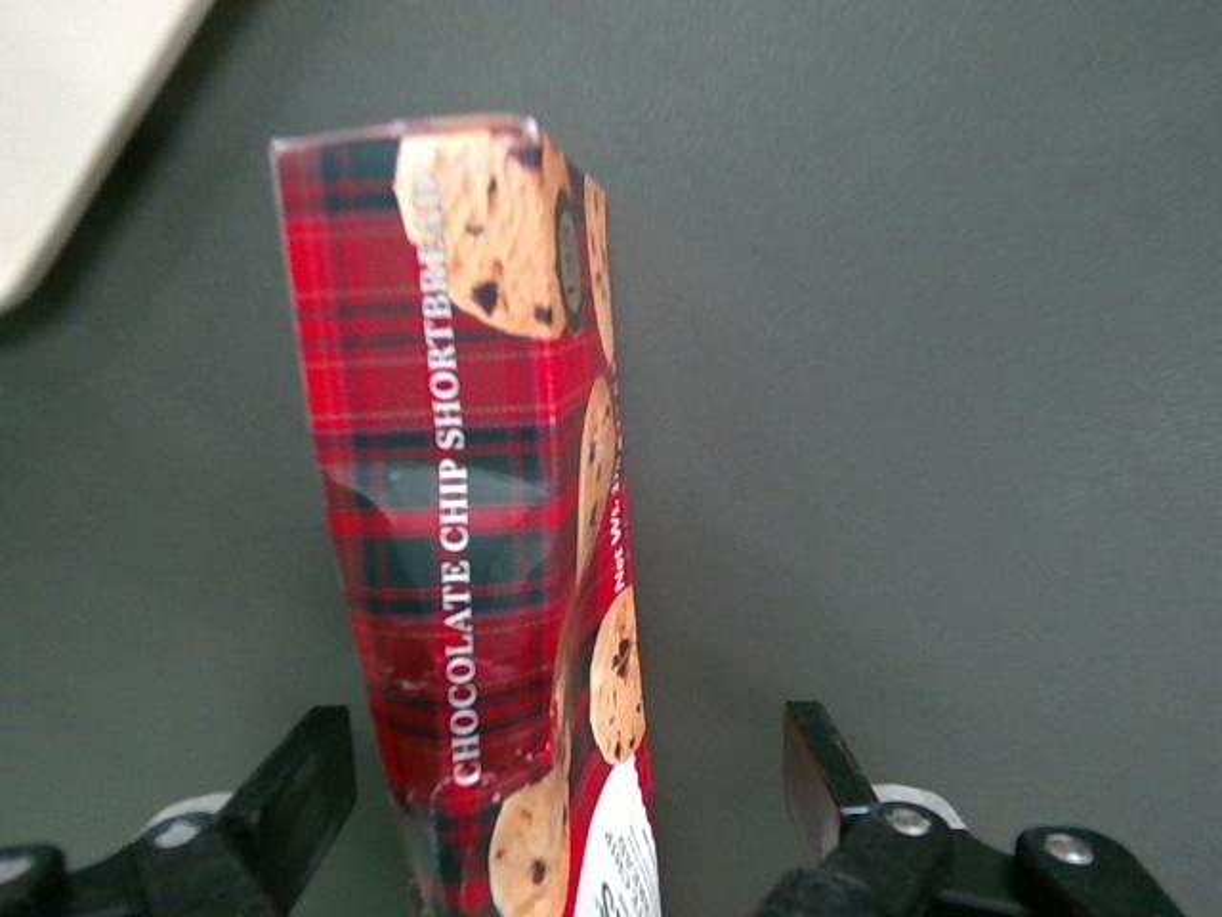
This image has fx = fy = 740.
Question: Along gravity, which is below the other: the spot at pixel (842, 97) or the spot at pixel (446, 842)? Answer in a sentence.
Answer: The one that's lower is the spot at pixel (842, 97).

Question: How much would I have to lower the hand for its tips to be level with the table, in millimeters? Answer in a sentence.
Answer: The fingertips are 45 millimeters off the table.

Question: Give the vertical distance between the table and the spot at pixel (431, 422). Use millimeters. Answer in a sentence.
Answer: Relative to the table, the height of the spot at pixel (431, 422) is 86 millimeters.

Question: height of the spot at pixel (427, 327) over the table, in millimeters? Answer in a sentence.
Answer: Relative to the table, the height of the spot at pixel (427, 327) is 86 millimeters.

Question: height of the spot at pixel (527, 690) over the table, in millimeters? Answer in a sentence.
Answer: The spot at pixel (527, 690) is 86 millimeters above the table.

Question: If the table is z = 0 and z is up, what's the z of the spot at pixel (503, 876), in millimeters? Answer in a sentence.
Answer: Relative to the table, the height of the spot at pixel (503, 876) is 89 millimeters.

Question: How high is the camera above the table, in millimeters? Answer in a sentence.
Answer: The lens's height over the table is 195 millimeters.

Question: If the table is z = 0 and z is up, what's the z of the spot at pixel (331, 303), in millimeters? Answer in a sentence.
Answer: Measured up from the table, the spot at pixel (331, 303) is at 85 millimeters.

